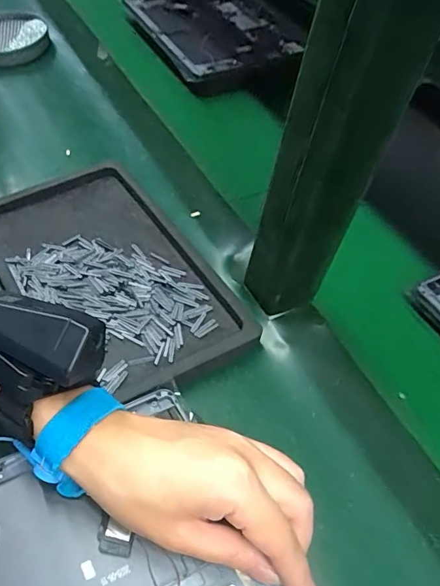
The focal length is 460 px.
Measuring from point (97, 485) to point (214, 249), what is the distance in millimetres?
264

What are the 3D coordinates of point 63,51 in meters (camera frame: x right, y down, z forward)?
(-0.222, -0.323, 0.659)

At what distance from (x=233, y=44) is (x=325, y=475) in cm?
57.0

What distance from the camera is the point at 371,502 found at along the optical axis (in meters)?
0.295

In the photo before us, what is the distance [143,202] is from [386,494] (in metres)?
0.312

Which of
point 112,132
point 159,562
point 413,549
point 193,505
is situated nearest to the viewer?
point 193,505

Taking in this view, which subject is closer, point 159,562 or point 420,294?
point 159,562

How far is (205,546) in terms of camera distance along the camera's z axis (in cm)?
20.9

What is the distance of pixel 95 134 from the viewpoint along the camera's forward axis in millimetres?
539

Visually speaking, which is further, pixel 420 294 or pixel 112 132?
pixel 112 132

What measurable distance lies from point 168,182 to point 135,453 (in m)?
0.331

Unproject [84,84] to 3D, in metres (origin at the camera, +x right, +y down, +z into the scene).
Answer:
(-0.173, -0.250, 0.589)

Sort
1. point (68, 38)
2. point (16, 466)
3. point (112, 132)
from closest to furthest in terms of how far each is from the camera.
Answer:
point (16, 466), point (112, 132), point (68, 38)

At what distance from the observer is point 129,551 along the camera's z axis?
0.744 ft

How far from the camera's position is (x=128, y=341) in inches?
13.38

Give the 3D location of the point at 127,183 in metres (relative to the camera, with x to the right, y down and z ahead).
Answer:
(-0.093, -0.101, 0.454)

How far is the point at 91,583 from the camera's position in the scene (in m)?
0.215

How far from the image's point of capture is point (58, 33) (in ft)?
2.236

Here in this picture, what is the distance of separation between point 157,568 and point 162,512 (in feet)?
0.164

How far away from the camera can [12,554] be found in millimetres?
221

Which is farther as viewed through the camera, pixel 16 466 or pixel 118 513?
pixel 16 466

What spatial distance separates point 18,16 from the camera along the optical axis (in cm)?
68.1

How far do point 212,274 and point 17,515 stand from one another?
230 mm
